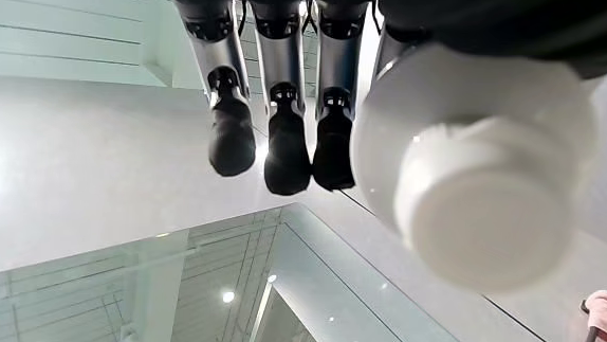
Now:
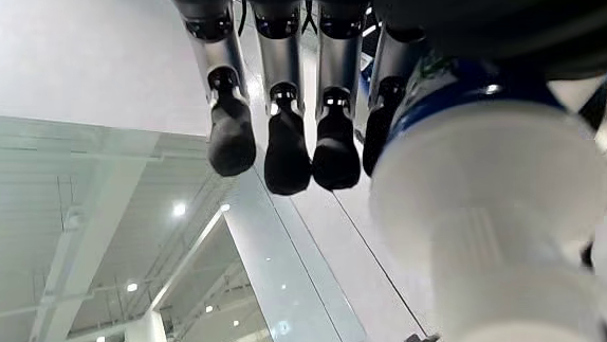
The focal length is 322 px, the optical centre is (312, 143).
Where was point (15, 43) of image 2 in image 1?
[36, 181]
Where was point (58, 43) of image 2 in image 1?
[78, 168]
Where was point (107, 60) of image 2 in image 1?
[128, 169]
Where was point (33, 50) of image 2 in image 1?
[55, 182]
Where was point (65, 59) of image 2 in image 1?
[87, 181]
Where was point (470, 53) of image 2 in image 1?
on the gripper
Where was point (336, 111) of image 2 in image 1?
on the gripper
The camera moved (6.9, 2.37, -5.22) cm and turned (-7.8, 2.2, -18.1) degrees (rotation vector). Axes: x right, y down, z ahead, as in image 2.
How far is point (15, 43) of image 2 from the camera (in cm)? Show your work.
In image 1: (36, 181)
Lens distortion: small
Corrected for the turn = (36, 181) rotated by (7.8, -2.2, 18.1) degrees = (19, 45)
Shift in x = 19 - 15 = 4 px, too small to triangulate
Depth by eye ≈ 101.9 cm
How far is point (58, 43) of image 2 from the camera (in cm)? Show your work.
In image 1: (78, 168)
Lens distortion: small
Corrected for the turn = (78, 168) rotated by (7.8, -2.2, 18.1) degrees = (66, 46)
Shift in x = 66 - 58 = 8 px, too small to triangulate
Depth by eye ≈ 108.5 cm
